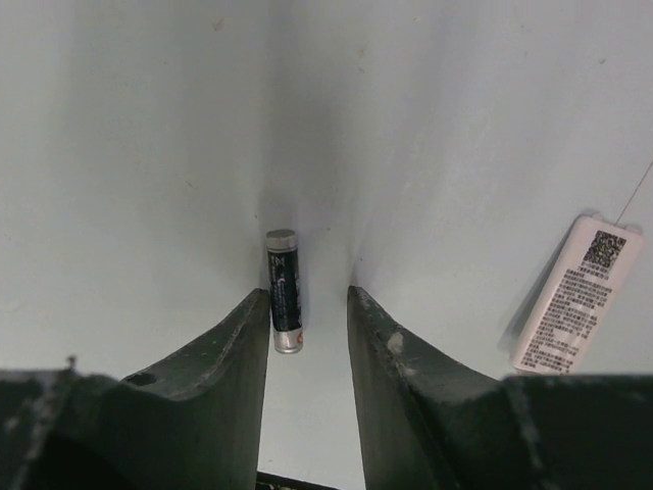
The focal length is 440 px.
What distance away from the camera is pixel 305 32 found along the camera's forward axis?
122 mm

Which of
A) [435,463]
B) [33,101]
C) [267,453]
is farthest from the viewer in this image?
[267,453]

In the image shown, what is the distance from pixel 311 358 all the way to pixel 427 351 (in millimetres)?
77

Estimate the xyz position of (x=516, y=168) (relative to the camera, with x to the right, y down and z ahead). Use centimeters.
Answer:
(5.8, -2.3, 13.7)

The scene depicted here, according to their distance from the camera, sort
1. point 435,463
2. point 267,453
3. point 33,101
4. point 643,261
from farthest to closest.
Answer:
1. point 267,453
2. point 643,261
3. point 33,101
4. point 435,463

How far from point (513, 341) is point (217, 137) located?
0.407 feet

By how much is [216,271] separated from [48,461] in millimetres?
119

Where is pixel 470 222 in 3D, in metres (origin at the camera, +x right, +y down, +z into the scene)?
(0.046, -0.007, 0.143)

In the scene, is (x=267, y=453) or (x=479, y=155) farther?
(x=267, y=453)

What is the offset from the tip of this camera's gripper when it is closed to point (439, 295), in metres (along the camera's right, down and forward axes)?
(0.045, 0.000, 0.003)

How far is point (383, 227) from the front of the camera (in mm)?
143

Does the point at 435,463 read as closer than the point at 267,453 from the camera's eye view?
Yes

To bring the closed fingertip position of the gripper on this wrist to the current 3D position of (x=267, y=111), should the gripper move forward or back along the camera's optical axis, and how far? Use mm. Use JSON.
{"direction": "back", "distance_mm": 20}

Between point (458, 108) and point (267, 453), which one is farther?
point (267, 453)

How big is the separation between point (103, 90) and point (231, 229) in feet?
0.182

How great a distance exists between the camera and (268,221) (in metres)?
0.142

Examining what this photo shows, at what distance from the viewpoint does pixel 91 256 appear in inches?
5.70

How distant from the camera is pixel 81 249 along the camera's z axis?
0.144m

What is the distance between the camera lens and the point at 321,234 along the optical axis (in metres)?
0.143

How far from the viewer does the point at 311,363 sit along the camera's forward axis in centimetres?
16.1

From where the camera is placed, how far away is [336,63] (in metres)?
0.125

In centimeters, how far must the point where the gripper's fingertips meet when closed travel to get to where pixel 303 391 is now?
4.1

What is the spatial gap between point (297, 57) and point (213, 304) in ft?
0.279

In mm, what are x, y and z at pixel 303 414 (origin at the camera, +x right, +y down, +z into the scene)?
(-9, 66, 170)

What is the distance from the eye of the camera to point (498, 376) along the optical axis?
16.5 cm

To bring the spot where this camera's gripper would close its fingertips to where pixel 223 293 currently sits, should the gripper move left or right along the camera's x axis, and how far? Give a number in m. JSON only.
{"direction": "left", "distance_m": 0.029}

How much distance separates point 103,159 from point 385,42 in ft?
0.300
